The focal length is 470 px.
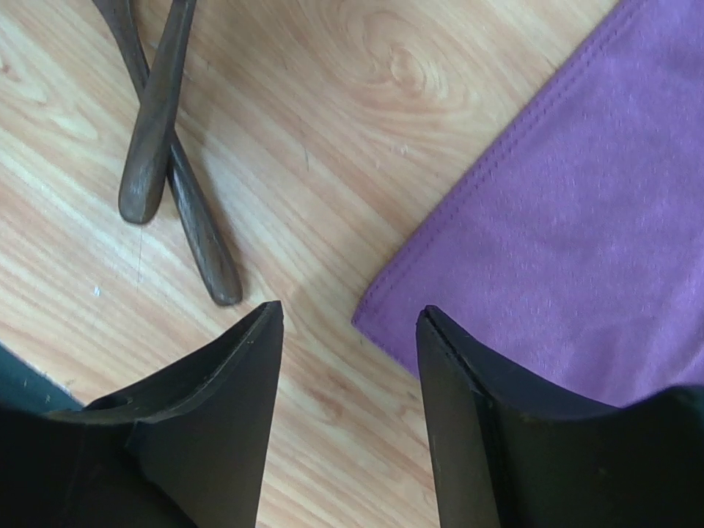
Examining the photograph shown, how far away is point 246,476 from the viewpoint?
0.335 feet

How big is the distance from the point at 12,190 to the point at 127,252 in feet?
0.144

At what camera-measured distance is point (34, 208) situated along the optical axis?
161mm

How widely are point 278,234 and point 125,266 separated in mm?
55

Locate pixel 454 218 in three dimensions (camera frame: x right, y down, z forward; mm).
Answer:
(36, -16, 165)

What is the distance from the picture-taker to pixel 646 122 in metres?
0.162

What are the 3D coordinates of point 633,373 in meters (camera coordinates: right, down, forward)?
(0.106, 0.041, 0.177)

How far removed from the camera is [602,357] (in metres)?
0.176

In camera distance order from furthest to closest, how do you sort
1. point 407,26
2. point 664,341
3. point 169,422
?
point 664,341
point 407,26
point 169,422

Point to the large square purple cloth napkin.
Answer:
(658, 198)

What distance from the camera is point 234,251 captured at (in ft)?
0.543

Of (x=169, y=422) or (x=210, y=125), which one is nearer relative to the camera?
(x=169, y=422)

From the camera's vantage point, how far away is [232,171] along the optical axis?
0.528 ft

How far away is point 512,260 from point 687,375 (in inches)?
3.26

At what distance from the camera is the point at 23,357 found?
0.557 feet

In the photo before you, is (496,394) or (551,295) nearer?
(496,394)

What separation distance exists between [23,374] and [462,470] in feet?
0.604

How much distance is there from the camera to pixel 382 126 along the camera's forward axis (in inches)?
6.30
